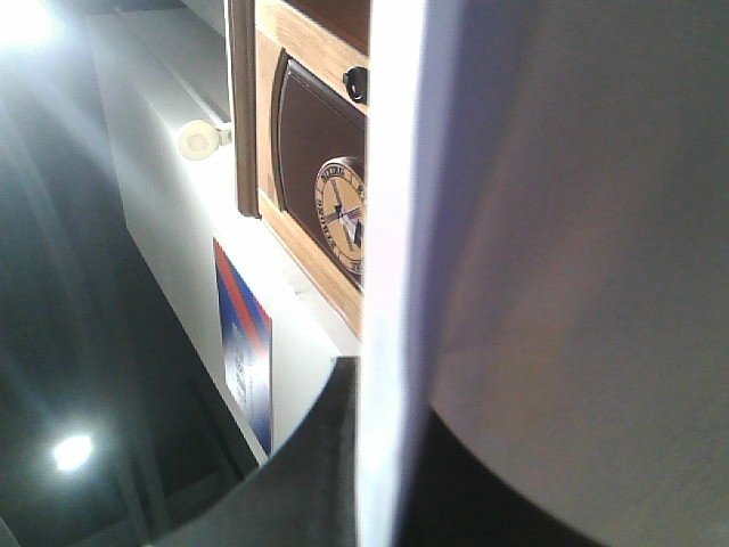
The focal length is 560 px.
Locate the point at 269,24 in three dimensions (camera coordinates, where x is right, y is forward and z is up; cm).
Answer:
(-14.7, 88.5, 36.2)

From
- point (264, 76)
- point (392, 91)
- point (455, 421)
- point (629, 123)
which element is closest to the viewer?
point (392, 91)

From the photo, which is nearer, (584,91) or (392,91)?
(392,91)

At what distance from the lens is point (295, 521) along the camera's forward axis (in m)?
0.062

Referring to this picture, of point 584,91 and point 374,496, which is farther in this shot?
point 584,91

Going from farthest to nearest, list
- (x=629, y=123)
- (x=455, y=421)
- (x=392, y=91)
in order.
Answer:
(x=629, y=123) → (x=455, y=421) → (x=392, y=91)

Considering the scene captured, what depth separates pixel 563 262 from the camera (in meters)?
0.386

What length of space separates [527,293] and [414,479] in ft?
1.137

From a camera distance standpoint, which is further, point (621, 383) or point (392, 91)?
point (621, 383)

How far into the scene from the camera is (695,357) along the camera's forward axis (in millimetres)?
391

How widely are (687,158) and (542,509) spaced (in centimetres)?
34.9

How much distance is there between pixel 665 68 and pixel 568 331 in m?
0.177

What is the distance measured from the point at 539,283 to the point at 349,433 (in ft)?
1.109

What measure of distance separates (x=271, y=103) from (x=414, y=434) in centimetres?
89.7

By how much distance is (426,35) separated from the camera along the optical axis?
0.081 m

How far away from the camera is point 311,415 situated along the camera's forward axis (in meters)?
0.095

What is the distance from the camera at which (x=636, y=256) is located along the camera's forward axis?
36.8 centimetres

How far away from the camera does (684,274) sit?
14.64 inches

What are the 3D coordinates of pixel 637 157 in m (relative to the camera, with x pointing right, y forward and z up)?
(0.172, 0.357, 0.062)

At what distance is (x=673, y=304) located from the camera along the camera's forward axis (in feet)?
1.250

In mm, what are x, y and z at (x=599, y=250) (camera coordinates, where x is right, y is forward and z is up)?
(155, 373, 4)

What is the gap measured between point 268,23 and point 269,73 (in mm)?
74

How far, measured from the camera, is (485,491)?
7.1cm
